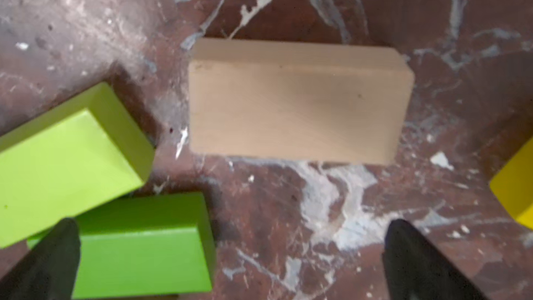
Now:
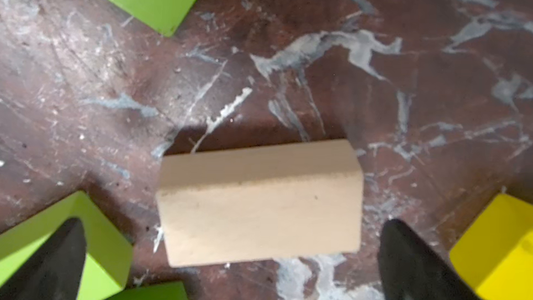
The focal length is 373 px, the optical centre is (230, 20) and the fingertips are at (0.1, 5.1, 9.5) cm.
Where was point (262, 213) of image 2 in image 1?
[297, 106]
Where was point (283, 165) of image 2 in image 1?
[325, 57]
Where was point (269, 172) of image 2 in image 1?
[311, 60]
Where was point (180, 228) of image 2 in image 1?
[209, 109]
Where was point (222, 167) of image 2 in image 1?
[259, 52]
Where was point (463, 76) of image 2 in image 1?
out of view
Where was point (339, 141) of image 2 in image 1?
[383, 43]
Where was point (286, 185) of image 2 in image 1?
[330, 74]
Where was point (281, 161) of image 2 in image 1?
[322, 54]
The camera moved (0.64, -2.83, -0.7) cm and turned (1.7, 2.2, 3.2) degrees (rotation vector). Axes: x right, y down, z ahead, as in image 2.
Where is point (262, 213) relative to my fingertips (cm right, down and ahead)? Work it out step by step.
Same point in image 1: (297, 106)
Lens distortion: small
Corrected for the turn = (297, 106) rotated by (-1.7, -2.2, -3.2) degrees = (288, 114)
Disparity in y = 114 - 213 = -99 px
Pixels from centre = 114 - 20 = 94 px
Depth = (focal length * move down - pixels from centre * move ahead) / disparity = (373 * (-2.83) - 94 * (-0.7)) / (-99) = (-1055.59 - (-65.8)) / (-99) = -989.79 / (-99) = 10.0 cm
Right of the camera ≈ 0.8 cm
Down from the camera ≈ 4.8 cm
Offset = (right, down, depth) - fingertips = (0.8, 4.8, 10.0) - (0.1, 5.1, 9.5) = (0.7, -0.3, 0.5) cm
If I closed now, would that point be between the fingertips? maybe
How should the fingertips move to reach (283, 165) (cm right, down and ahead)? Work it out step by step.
Same point in image 1: (325, 57)
Lens distortion: small
Corrected for the turn = (325, 57) rotated by (-1.7, -2.2, -3.2) degrees = (312, 63)
Disparity in y = 63 - 165 = -102 px
Pixels from centre = 63 - 20 = 43 px
Depth = (focal length * move down - pixels from centre * move ahead) / disparity = (373 * (-2.83) - 43 * (-0.7)) / (-102) = (-1055.59 - (-30.1)) / (-102) = -1025.49 / (-102) = 10.1 cm
Right of the camera ≈ 1.4 cm
Down from the camera ≈ 3.7 cm
Offset = (right, down, depth) - fingertips = (1.4, 3.7, 10.1) - (0.1, 5.1, 9.5) = (1.3, -1.4, 0.6) cm
If I closed now, would that point be between the fingertips? maybe
